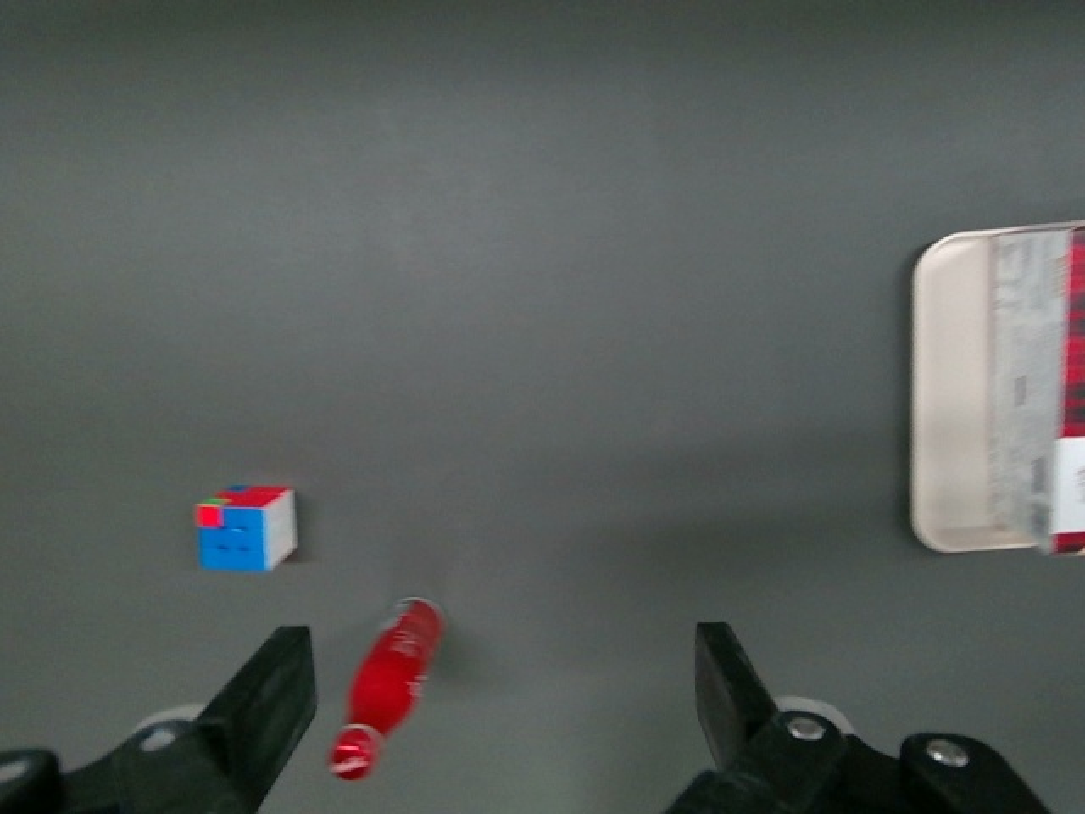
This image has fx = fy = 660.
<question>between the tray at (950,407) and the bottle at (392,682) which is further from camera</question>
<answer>Looks like the tray.</answer>
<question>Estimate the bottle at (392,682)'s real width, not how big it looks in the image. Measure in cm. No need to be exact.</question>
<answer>Around 5 cm, I'd say.</answer>
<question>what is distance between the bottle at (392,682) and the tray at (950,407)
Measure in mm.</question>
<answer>Approximately 495 mm.</answer>
